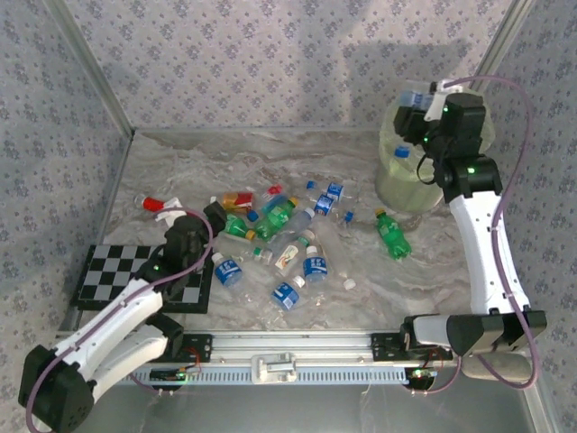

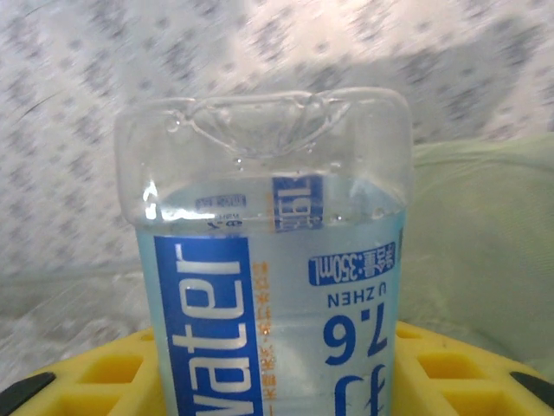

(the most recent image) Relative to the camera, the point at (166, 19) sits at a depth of 0.384 m.
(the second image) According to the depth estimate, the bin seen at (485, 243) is 0.346 m from the camera.
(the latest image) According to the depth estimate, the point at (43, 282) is 0.713 m from the camera.
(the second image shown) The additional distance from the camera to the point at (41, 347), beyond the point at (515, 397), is 0.541 m.
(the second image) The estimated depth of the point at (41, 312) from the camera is 0.655 m.
